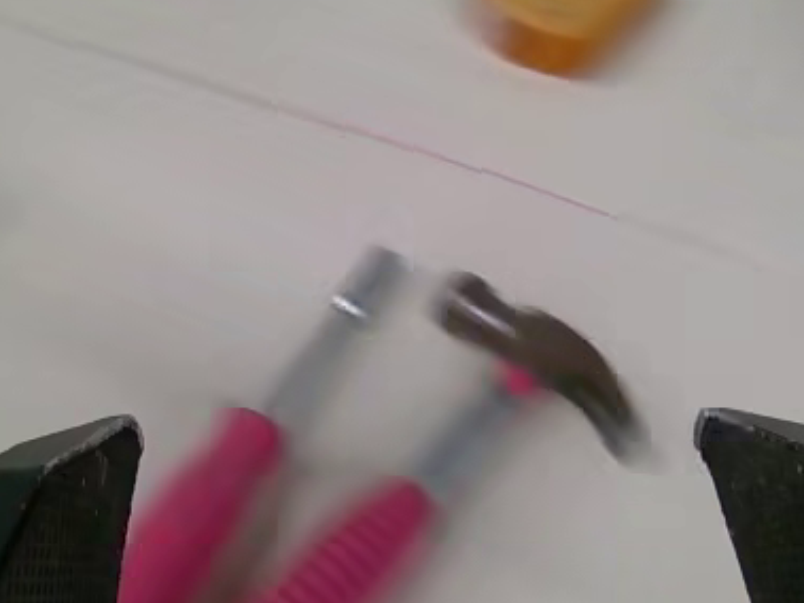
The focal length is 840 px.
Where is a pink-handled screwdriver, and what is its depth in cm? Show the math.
Position in the image: (183, 531)
Edges: (198, 452), (259, 491)
Span in the image = sqrt((259 - 198)^2 + (491 - 452)^2) = 72 px
Real span ≈ 1.8 cm
Distance = focal length * real span / span in the image = 840 * 1.8 / 72 = 21.0 cm
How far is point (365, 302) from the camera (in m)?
0.26
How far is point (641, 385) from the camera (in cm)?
23.8
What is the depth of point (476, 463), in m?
0.22
